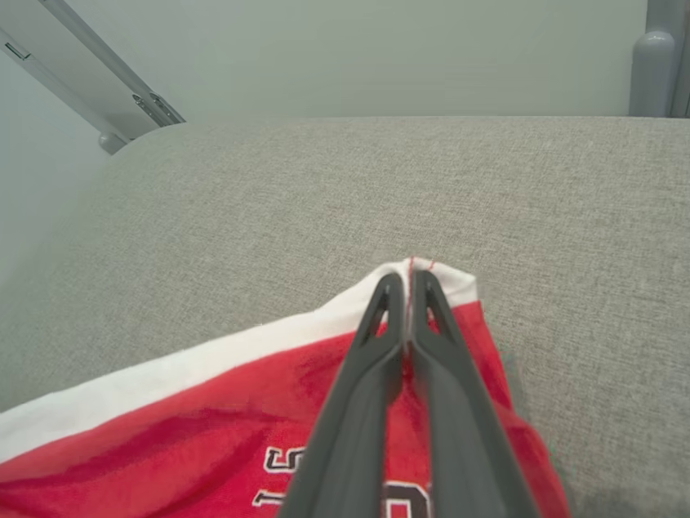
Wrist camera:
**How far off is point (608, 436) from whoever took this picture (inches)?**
Approximately 4.7in.

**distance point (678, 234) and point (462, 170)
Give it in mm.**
Straight line: 111mm.

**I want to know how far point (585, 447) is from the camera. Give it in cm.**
Close to 12.2cm.

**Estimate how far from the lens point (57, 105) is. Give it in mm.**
Its depth is about 843mm.

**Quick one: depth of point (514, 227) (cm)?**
I'd say 18.3cm.

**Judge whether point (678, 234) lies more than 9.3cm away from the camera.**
Yes.

